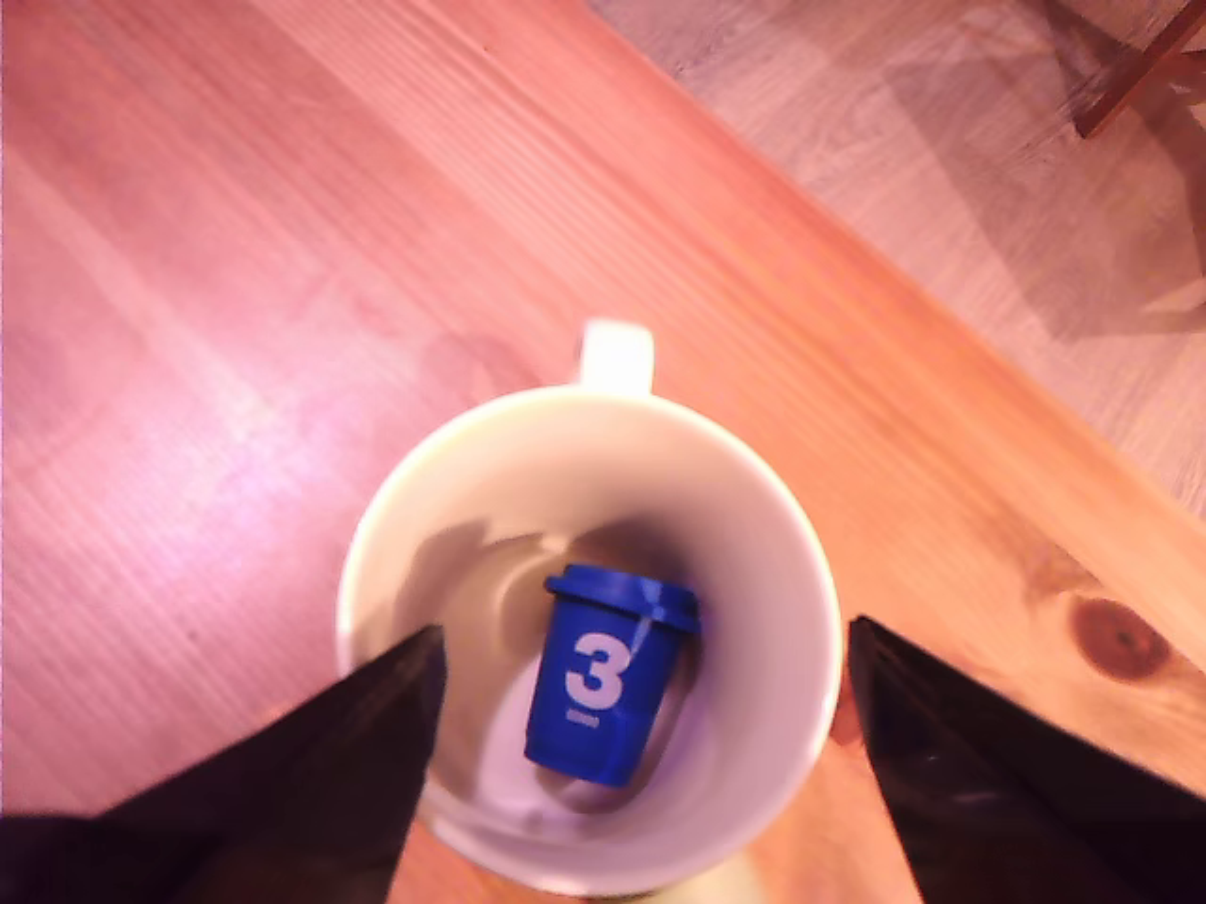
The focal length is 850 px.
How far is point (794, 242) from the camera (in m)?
0.27
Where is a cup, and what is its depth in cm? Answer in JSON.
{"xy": [592, 471], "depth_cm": 16.9}
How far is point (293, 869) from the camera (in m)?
0.08
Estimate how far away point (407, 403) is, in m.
0.23
